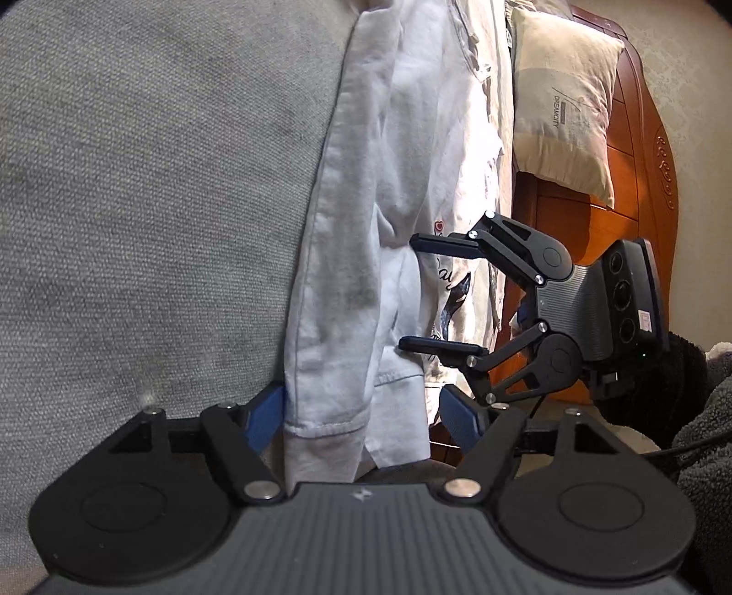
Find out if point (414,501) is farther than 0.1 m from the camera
no
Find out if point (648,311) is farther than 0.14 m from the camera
yes
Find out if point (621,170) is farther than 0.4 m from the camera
yes
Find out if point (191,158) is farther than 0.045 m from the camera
yes
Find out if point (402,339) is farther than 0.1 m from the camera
yes
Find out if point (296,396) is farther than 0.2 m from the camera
no
